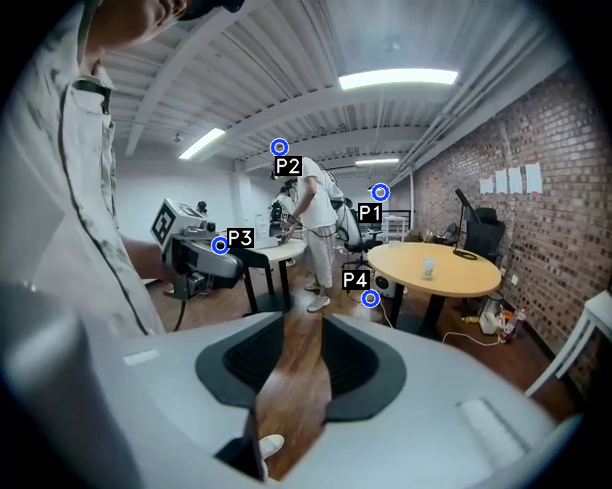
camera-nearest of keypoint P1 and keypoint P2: keypoint P2
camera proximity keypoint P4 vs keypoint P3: keypoint P3
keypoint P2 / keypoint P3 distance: 406 centimeters
